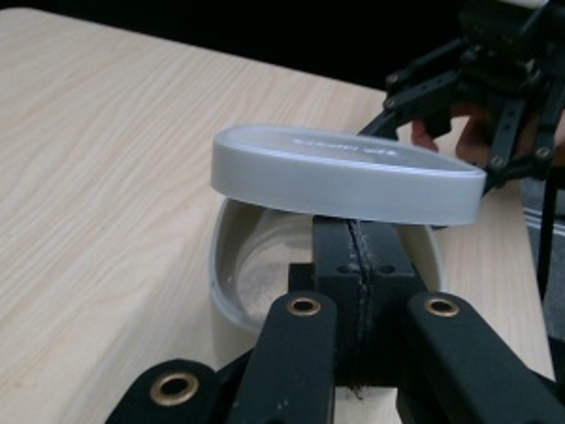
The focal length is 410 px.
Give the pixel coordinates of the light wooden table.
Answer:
[53,166]

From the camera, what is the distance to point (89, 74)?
0.41 metres

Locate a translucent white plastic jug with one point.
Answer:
[243, 281]

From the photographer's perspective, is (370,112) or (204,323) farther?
(370,112)

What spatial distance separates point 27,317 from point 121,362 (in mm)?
58

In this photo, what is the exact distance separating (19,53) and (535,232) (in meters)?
1.32

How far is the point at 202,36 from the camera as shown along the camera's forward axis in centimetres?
122.8

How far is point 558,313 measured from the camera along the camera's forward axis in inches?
39.56

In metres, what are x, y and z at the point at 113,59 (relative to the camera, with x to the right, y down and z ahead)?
(-0.177, -0.161, 0.441)

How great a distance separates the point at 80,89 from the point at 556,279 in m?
1.22

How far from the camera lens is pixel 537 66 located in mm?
208

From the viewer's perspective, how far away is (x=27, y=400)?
0.618 feet

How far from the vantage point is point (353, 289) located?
79mm

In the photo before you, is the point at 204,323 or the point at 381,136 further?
the point at 381,136

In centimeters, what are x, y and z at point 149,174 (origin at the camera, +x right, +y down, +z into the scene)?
(-9.8, -2.8, 30.9)

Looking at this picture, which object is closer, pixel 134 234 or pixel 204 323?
pixel 204 323

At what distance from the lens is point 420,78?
0.27 metres

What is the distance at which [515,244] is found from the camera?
11.28 inches

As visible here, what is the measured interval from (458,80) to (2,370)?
11.26 inches
